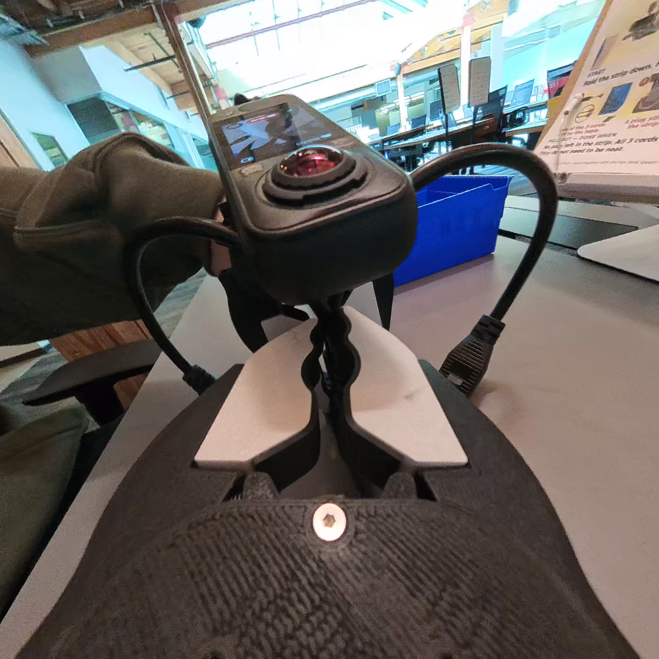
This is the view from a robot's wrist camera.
Of the ribbed connector @ (470, 356) and the white stand @ (627, 249), is the latter farther from the camera? Answer yes or no.
Answer: Yes.
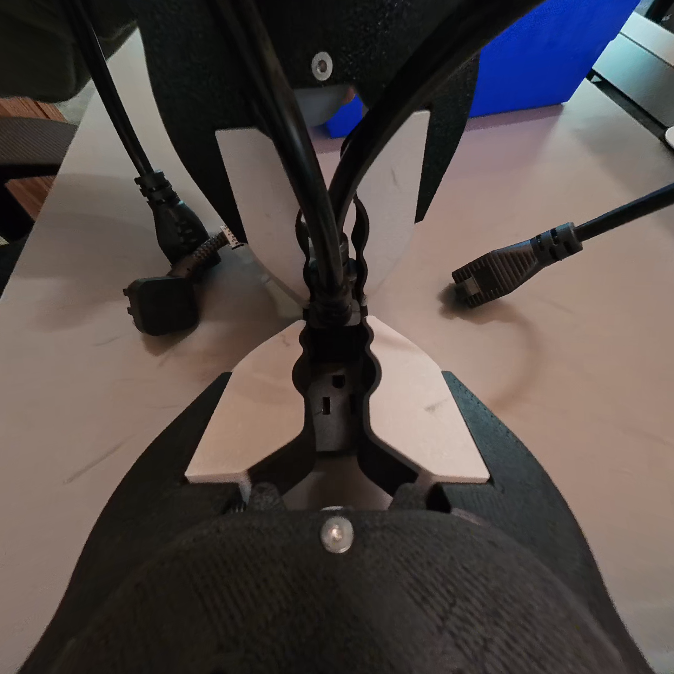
Of the flat plug @ (164, 306) and the spot at (24, 169), is the latter farther from the camera? Answer yes or no.
Answer: Yes.
